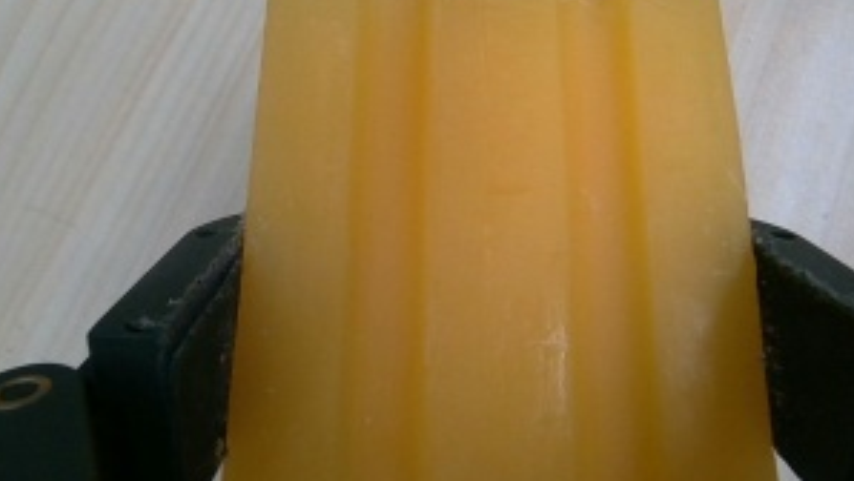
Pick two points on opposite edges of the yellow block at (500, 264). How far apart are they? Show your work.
True size ≈ 6.6 cm
Endpoints: (245, 264), (752, 264)
Size in the image = 752 − 245 = 507 px
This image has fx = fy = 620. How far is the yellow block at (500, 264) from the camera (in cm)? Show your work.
Depth = focal length × true size / size in the image = 620 × 6.6 / 507 = 8.1 cm
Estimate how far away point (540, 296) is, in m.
0.08
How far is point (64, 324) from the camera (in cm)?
18.7
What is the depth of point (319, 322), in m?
0.08
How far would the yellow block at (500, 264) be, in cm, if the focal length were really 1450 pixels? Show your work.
Depth = focal length × true size / size in the image = 1450 × 6.6 / 507 = 18.9 cm
